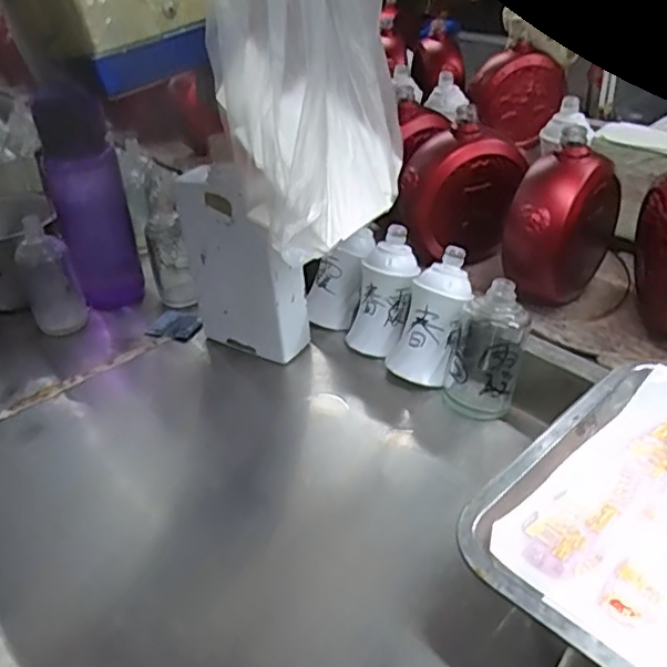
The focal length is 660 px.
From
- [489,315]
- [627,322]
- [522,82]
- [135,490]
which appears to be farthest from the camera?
[522,82]

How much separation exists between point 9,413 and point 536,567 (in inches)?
18.48

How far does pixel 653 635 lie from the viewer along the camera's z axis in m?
0.33

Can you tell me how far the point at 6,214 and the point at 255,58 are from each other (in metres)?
0.46

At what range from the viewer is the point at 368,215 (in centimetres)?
51.9

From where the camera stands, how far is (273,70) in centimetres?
43.6

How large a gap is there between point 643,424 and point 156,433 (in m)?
0.45

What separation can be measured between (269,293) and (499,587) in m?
0.34

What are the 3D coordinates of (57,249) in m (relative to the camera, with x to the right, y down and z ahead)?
(-0.279, -0.085, 0.662)

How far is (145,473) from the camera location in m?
0.67

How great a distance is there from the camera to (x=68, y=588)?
0.65 metres

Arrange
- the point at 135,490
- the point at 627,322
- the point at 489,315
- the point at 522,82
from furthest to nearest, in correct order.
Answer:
the point at 522,82
the point at 135,490
the point at 627,322
the point at 489,315

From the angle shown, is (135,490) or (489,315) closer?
(489,315)

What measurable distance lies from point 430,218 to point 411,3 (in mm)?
1735

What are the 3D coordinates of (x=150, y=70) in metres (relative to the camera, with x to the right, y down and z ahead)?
(-0.138, -0.198, 0.494)

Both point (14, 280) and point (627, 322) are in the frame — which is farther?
point (14, 280)

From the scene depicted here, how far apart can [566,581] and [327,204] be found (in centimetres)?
28.2

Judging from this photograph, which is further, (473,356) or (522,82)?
(522,82)

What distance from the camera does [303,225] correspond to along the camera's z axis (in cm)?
44.6

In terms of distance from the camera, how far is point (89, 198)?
0.67m

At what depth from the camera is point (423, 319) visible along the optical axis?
22.73 inches

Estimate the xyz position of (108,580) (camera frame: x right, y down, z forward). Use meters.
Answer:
(-0.230, 0.251, 0.668)

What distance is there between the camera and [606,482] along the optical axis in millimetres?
416
